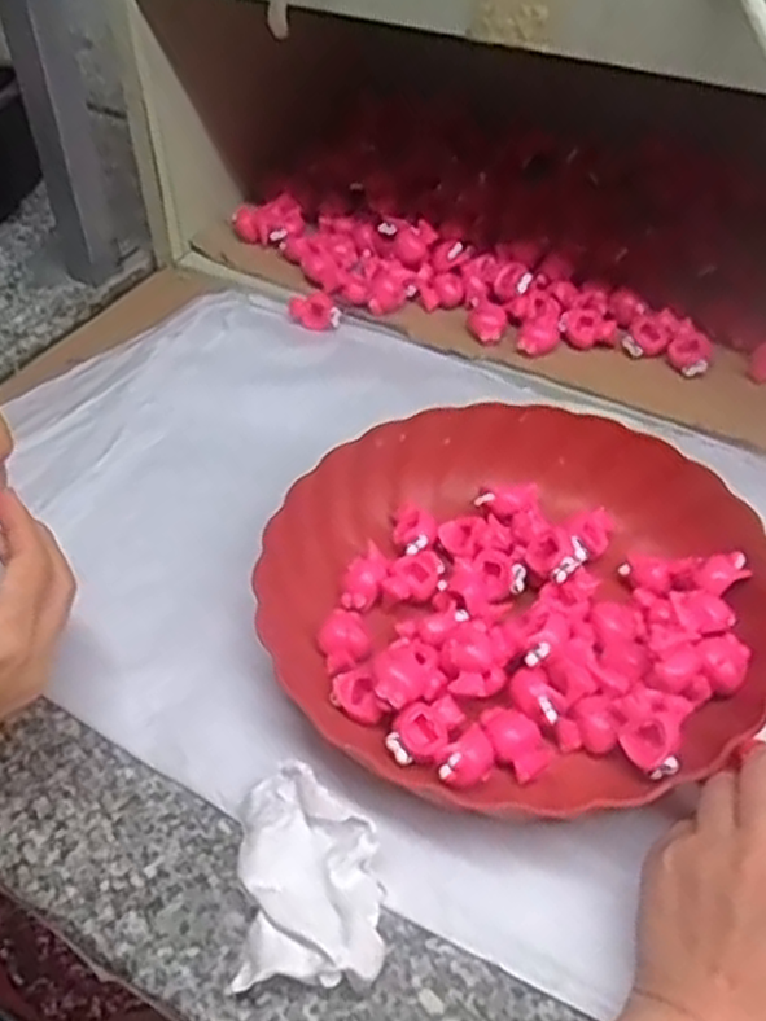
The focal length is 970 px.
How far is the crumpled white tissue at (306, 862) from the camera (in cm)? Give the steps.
Opposite edges: (306, 764), (292, 978)
Actual size ≈ 8.9 cm
Size in pixels = √((306 - 292)² + (978 - 764)²) = 214 px
Depth = focal length × actual size / size in pixels = 970 × 8.9 / 214 = 40.3 cm
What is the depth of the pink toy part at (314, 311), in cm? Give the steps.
Opposite edges: (288, 311), (340, 311)
Actual size ≈ 3.7 cm
Size in pixels = 340 - 288 = 52 px
Depth = focal length × actual size / size in pixels = 970 × 3.7 / 52 = 69.0 cm
